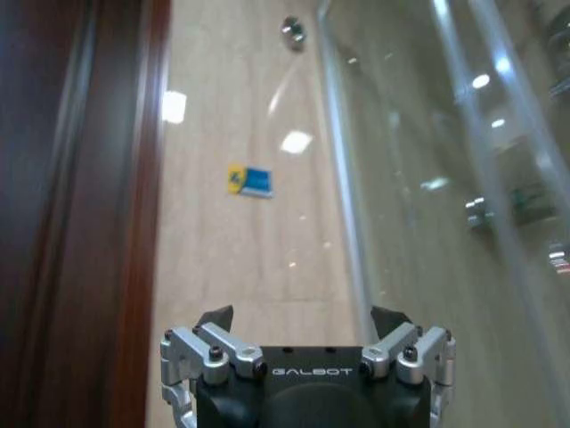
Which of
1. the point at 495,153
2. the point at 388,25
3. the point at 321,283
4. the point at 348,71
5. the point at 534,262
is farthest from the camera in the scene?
the point at 348,71

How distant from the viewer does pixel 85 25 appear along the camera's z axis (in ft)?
2.374

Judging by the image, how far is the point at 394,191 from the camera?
2.519 ft

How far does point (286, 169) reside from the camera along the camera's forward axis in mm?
815

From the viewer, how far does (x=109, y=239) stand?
63.1 cm

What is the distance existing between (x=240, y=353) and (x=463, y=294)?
1.876ft

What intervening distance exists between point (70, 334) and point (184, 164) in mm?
346

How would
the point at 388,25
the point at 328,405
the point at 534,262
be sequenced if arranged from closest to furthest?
the point at 328,405 → the point at 534,262 → the point at 388,25

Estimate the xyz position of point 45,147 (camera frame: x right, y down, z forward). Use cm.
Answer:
(-54.7, -12.4, 65.0)

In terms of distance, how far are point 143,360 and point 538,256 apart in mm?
680

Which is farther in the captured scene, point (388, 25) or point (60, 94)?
point (388, 25)

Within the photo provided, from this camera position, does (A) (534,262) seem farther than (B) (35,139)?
No

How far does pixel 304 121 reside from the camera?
2.957 ft

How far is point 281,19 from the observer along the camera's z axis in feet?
3.288

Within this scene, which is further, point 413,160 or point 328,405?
point 413,160

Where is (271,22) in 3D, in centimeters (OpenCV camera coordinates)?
(-5.7, -49.9, 97.3)

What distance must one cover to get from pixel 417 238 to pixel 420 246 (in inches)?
0.73

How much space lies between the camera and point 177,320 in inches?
22.83

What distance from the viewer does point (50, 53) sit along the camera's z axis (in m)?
0.693

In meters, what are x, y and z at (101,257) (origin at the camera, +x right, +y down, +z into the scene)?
(-0.400, 0.059, 0.620)

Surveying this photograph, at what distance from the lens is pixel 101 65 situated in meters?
0.725

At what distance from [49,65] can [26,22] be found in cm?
9.4

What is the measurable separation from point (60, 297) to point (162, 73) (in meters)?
0.442
